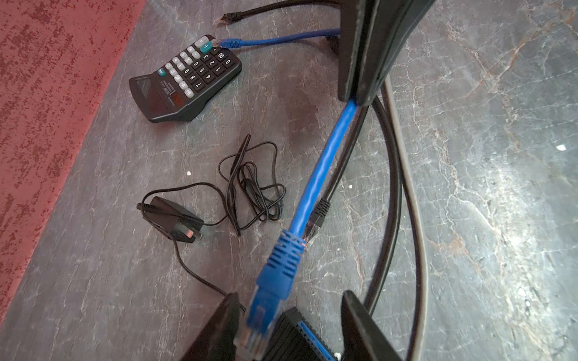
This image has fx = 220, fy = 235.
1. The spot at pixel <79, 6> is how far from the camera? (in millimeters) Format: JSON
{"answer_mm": 430}
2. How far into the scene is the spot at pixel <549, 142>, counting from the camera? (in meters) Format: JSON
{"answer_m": 0.160}
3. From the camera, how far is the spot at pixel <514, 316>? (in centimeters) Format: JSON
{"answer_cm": 13.7}
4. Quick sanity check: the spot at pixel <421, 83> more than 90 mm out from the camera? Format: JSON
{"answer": true}
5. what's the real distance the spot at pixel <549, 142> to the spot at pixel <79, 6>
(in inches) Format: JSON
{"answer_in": 28.5}
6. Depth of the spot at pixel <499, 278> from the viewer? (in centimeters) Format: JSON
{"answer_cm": 14.5}
